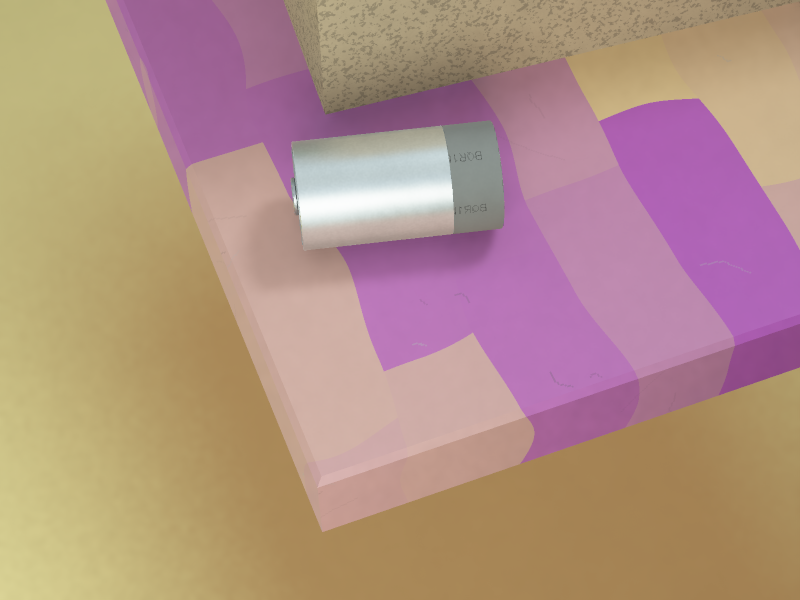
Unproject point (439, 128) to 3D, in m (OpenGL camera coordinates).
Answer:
(0.012, 0.051, -0.582)

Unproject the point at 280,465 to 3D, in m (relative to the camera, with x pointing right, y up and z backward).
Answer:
(-0.089, -0.123, -1.439)

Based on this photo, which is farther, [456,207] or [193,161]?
[193,161]

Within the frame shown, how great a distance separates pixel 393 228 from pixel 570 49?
10.2 cm

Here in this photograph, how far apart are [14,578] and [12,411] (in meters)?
0.142

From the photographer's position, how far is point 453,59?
0.624 metres

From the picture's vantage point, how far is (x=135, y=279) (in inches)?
60.67

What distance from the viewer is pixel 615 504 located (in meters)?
1.415

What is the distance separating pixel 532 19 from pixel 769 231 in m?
0.101

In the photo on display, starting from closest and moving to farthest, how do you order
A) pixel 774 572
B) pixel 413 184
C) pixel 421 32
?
pixel 413 184 → pixel 421 32 → pixel 774 572

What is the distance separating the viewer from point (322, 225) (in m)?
0.574

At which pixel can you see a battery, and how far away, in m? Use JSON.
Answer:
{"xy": [397, 185], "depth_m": 0.571}

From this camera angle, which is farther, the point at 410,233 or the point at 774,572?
the point at 774,572

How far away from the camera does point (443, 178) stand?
0.572 m

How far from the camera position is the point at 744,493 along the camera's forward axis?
1418mm

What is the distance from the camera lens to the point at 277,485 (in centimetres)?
143.0

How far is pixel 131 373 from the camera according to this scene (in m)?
1.489

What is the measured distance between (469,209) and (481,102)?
2.53 inches
